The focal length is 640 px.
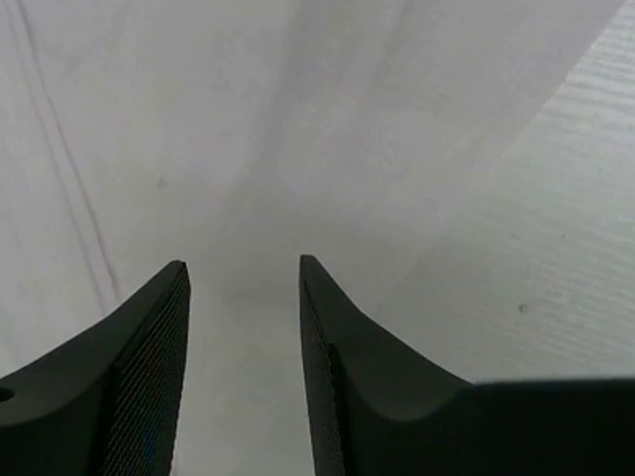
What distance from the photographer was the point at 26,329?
9.15 inches

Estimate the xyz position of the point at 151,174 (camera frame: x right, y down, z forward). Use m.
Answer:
(-0.057, -0.022, 0.214)

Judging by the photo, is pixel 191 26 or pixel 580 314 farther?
pixel 191 26

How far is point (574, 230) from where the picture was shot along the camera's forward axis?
7.23 inches

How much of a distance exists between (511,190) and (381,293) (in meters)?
0.05

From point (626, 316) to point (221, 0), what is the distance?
154 millimetres

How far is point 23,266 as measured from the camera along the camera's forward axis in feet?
0.76

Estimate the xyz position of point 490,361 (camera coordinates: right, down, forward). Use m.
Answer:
(0.050, 0.036, 0.193)

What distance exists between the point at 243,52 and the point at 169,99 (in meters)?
0.03

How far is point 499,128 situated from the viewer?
18.6cm

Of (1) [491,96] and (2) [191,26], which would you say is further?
(2) [191,26]

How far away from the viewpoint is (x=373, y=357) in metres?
0.09

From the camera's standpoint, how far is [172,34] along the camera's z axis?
208 mm

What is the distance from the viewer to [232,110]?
20.5 centimetres

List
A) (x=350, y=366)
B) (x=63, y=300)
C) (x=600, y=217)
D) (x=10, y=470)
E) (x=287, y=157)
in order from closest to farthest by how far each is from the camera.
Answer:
(x=10, y=470) < (x=350, y=366) < (x=600, y=217) < (x=287, y=157) < (x=63, y=300)

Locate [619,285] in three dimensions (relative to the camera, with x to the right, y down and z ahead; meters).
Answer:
(0.082, 0.013, 0.182)

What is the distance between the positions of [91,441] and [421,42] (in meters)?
0.16

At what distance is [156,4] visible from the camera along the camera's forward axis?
209mm

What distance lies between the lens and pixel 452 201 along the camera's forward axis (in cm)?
19.1

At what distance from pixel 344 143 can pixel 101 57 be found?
0.304 ft

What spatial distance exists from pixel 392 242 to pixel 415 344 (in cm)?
3.1

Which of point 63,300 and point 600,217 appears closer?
point 600,217

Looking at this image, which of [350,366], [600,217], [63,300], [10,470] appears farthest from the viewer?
[63,300]
